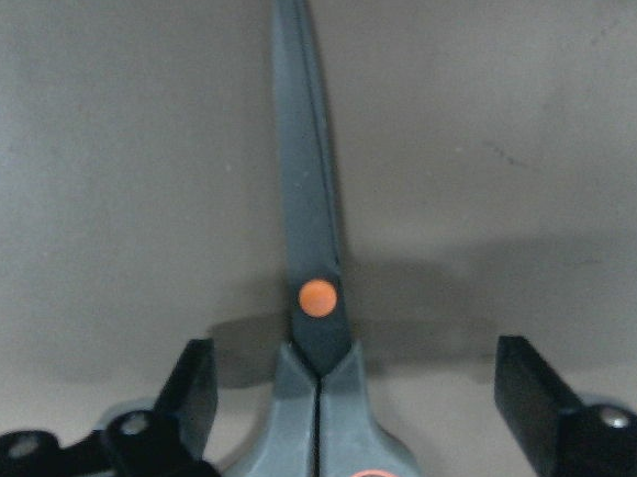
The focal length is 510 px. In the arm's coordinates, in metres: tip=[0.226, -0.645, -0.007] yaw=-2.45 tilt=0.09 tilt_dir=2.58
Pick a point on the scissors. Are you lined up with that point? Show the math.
Scissors: pixel (322, 441)
Where the gripper would land: (356, 350)
Offset right in the image ≈ -0.011 m
Offset up in the image ≈ -0.015 m
Image right, in the arm's axes = (cos(yaw), sin(yaw)) = (cos(-2.45), sin(-2.45)) = (-0.770, -0.638)
Image up, in the arm's axes = (-sin(yaw), cos(yaw)) = (0.638, -0.770)
Move = offset right × image right + offset up × image up = -0.011 × (-0.770, -0.638) + (-0.015) × (0.638, -0.770) = (-0.001, 0.019) m
Goal = tip + move = (0.226, -0.645) + (-0.001, 0.019) = (0.225, -0.626) m
Distance to move = √((-0.001)² + 0.019²) = 0.019 m
Lined up (within 0.02 m)? 0.019 < 0.02, so yes
